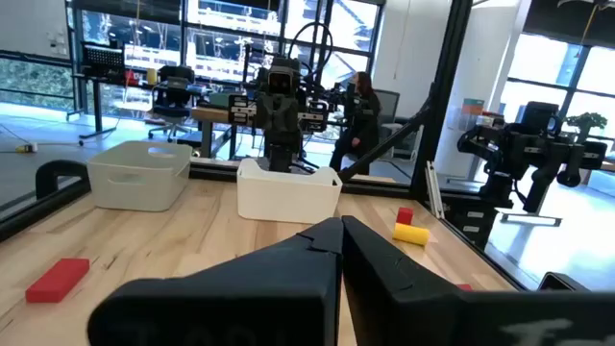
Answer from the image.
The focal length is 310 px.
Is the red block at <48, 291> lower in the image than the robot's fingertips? yes
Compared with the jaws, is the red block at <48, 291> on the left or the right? left
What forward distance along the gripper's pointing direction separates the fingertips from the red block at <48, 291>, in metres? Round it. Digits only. 0.17
